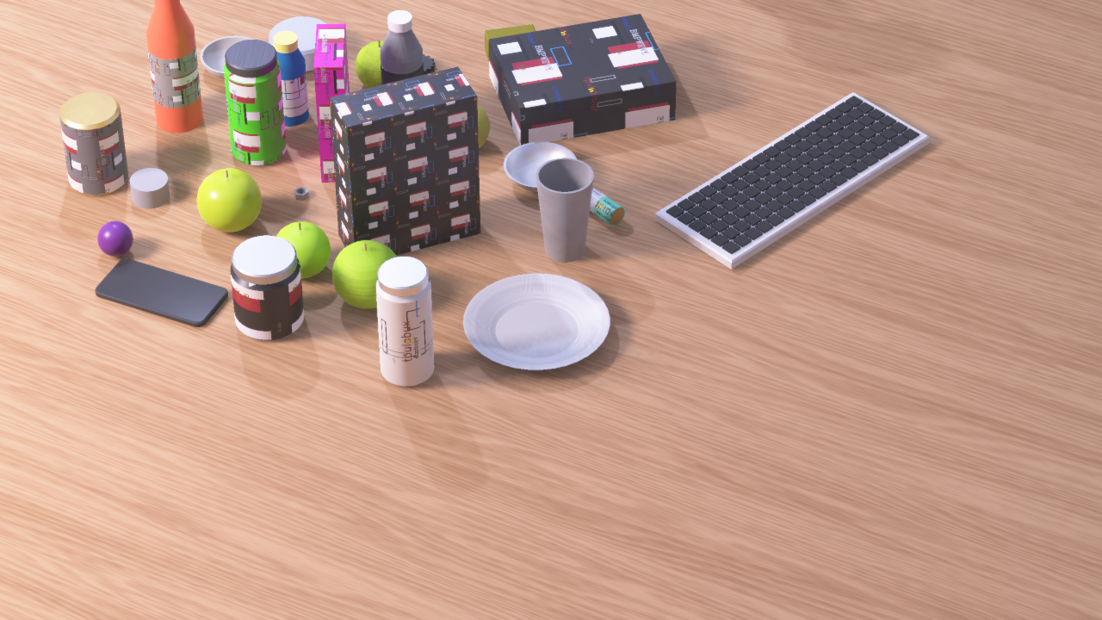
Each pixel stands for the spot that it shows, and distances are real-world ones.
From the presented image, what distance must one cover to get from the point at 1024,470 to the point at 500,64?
2.963 ft

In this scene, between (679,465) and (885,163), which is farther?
(885,163)

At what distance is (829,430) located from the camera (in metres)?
3.370

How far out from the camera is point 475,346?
11.328ft

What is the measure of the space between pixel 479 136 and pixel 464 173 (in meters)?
0.170

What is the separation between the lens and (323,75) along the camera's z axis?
141.99 inches

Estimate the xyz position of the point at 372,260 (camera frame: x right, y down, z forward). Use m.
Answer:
(-0.208, -0.058, 3.486)

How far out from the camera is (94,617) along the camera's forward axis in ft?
10.356

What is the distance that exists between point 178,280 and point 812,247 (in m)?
0.762

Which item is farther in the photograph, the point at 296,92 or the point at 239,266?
the point at 296,92

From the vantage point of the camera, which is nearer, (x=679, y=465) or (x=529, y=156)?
(x=679, y=465)

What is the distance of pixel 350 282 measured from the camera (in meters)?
3.486

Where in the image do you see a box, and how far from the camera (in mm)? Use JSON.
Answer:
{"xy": [407, 162], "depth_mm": 3522}

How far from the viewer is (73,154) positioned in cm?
365.8

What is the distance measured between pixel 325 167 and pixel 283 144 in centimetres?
7.6

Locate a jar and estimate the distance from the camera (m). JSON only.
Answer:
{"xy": [255, 102], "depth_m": 3.669}

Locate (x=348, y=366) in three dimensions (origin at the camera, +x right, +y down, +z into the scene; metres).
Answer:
(-0.234, 0.065, 3.456)

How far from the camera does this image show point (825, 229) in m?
3.641

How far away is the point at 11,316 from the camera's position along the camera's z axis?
3525 millimetres
